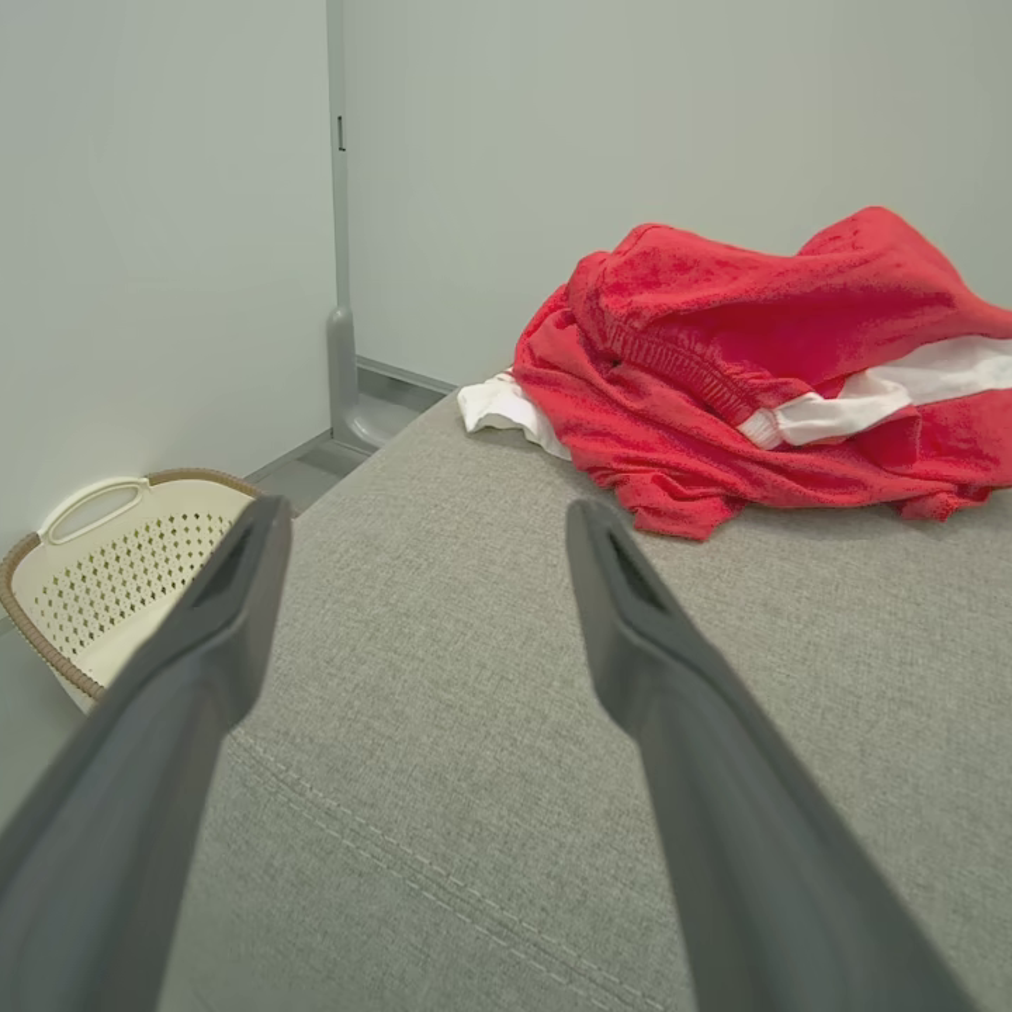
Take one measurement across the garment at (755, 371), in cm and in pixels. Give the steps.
Physical size ≈ 11.4 cm
Endpoints: (746, 250), (766, 507)
Apparent size = √((766 − 746)² + (507 − 250)²) = 258 px
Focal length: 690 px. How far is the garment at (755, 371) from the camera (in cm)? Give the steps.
Distance from the camera = focal length × physical size / apparent size = 690 × 11.4 / 258 = 30.5 cm
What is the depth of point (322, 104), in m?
0.715
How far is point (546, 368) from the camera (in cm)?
37.9
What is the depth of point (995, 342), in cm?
31.5
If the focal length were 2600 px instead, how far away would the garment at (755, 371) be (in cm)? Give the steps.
Distance from the camera = focal length × physical size / apparent size = 2600 × 11.4 / 258 = 114.9 cm
